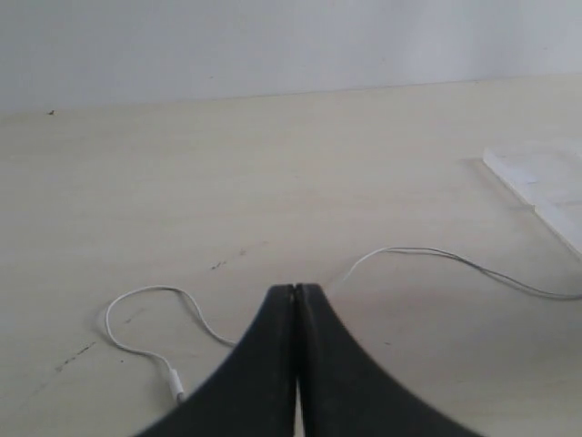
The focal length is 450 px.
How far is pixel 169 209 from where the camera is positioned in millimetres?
452

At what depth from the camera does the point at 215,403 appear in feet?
0.217

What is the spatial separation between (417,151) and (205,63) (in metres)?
0.324

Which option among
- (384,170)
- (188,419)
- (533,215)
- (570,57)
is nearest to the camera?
(188,419)

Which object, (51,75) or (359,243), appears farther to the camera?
(51,75)

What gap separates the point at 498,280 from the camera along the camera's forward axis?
0.360m

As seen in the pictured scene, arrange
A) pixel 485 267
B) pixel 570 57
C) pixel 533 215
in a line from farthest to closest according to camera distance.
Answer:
1. pixel 570 57
2. pixel 533 215
3. pixel 485 267

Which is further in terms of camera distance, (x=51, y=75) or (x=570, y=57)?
(x=570, y=57)

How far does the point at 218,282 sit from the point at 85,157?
11.14 inches

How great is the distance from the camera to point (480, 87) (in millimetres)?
681

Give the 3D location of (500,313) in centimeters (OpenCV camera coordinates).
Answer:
(15.6, 8.5, 33.4)

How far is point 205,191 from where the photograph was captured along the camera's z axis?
0.477 meters

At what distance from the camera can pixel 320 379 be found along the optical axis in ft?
0.242

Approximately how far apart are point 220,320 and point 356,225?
157 mm

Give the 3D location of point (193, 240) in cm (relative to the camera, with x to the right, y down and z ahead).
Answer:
(-8.9, 3.9, 41.3)

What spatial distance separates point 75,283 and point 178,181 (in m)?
0.161

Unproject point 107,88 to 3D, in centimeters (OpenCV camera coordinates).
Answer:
(-26.2, -15.8, 65.0)

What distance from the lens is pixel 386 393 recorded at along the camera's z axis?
0.069m

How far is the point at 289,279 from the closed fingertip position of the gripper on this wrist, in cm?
25.1

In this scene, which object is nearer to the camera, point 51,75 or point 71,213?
point 71,213

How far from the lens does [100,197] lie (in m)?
0.476

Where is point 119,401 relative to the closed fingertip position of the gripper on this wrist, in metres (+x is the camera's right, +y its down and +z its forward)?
(-0.110, 0.098, 0.168)

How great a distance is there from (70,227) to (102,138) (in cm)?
18.5

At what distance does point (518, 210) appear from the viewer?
0.433 meters

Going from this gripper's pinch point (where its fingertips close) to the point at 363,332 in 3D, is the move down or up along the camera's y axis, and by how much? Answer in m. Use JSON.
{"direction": "down", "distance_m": 0.065}

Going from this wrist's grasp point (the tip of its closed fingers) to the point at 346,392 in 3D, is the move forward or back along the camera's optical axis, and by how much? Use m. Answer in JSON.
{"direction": "back", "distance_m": 0.050}

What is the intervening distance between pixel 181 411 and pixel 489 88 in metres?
0.715
